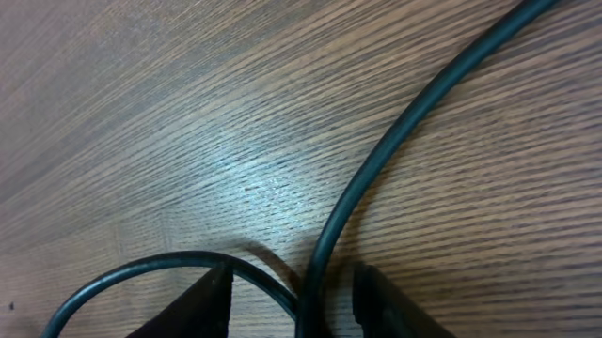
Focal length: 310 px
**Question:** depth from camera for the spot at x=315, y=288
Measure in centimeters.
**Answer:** 10.1 cm, roughly.

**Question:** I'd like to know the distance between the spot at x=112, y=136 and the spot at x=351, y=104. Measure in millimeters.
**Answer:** Roughly 130 mm.

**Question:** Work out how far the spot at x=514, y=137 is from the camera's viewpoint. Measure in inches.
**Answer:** 3.2 in.

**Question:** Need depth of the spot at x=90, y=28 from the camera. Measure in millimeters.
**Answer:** 171 mm from the camera.

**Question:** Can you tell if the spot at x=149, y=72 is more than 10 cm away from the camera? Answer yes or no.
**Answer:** Yes.

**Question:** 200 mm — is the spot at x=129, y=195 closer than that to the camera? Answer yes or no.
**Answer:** Yes.

